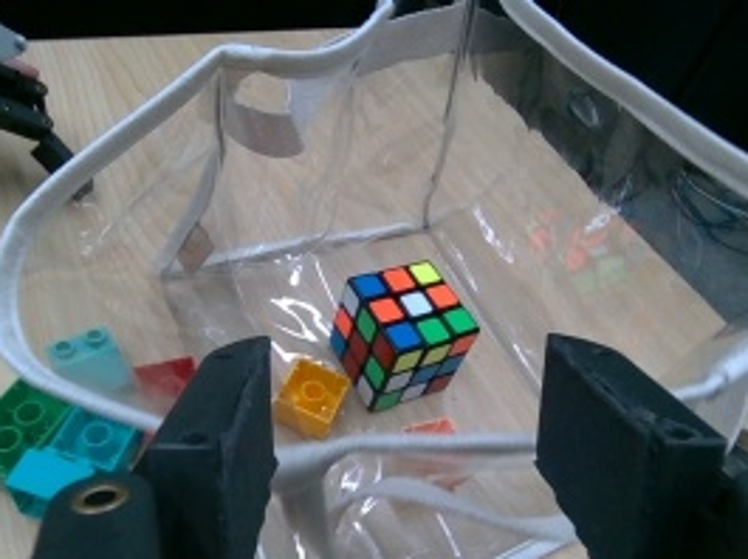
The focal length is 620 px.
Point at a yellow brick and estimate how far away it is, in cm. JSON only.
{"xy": [311, 396], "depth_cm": 33.5}
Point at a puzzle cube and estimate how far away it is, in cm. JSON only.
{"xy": [407, 334], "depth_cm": 31.8}
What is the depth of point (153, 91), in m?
0.50
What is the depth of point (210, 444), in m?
0.07
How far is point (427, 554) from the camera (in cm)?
30.7
